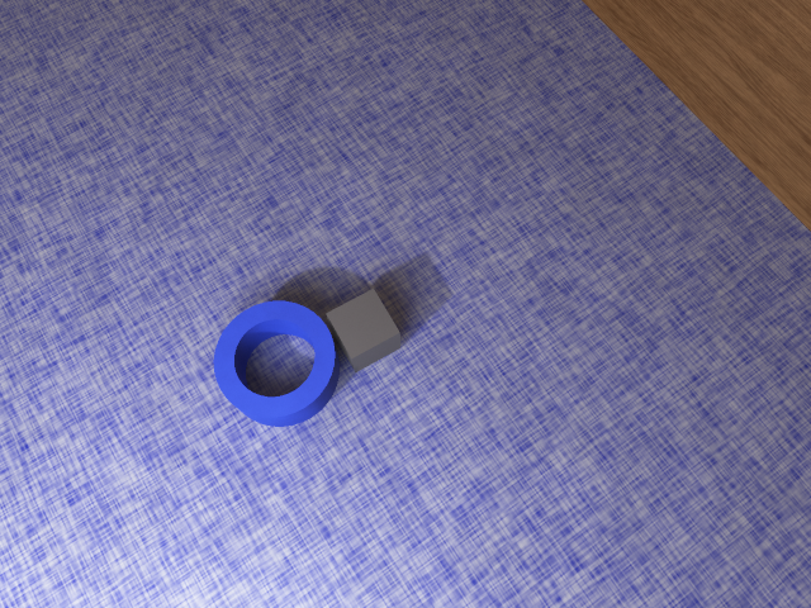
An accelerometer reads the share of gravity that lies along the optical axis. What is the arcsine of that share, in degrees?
Around 70°
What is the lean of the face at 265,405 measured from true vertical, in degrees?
Around 90°
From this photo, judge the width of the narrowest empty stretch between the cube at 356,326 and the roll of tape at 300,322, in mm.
Around 5 millimetres
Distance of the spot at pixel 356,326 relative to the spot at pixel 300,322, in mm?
Around 54 millimetres
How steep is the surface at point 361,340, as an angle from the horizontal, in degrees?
Around 0°
